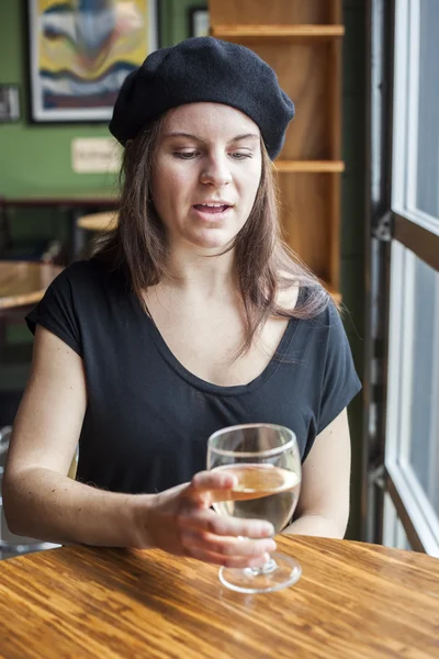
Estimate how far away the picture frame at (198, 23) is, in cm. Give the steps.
Opposite edges: (198, 6), (198, 37)
Physical size ≈ 23.7 cm
Apparent size = 37 - 6 = 31 px
Focal length ≈ 950 px
Depth = focal length · physical size / apparent size = 950 · 23.7 / 31 = 726.3 cm
